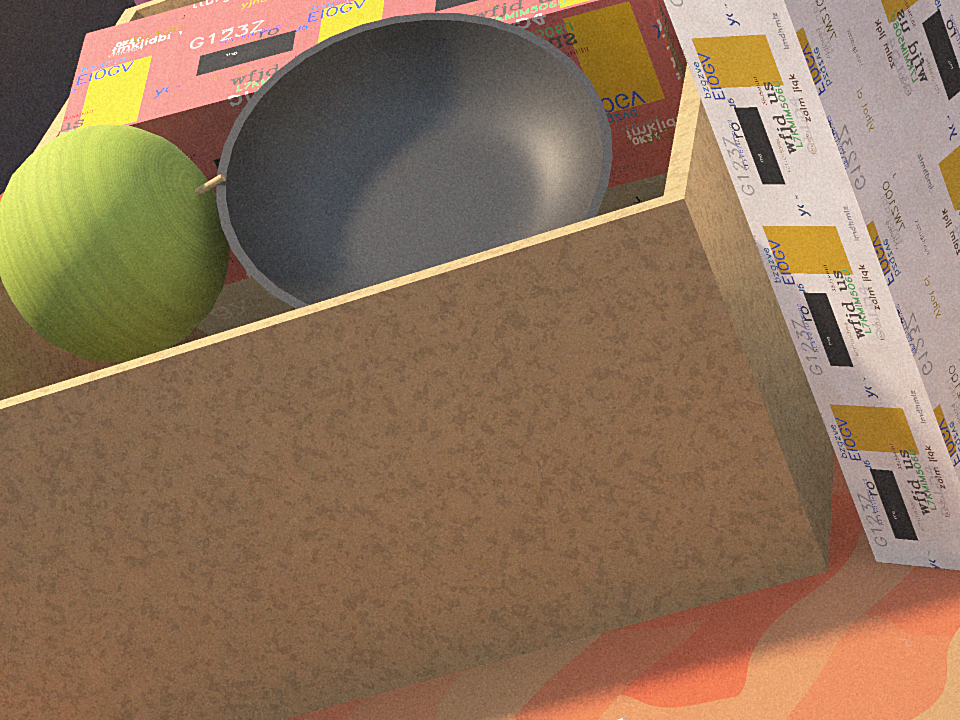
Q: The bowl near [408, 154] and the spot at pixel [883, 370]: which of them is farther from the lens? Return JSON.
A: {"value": "bowl near [408, 154]"}
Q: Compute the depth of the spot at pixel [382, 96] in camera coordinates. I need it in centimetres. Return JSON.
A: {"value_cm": 102.0}
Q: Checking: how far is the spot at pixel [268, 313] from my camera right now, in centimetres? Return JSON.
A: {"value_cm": 115.5}
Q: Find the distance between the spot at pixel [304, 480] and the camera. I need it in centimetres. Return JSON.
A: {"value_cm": 90.8}
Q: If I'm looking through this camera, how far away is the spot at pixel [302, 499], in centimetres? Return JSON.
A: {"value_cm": 91.1}
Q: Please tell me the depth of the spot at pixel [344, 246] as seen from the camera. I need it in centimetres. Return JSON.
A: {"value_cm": 99.4}
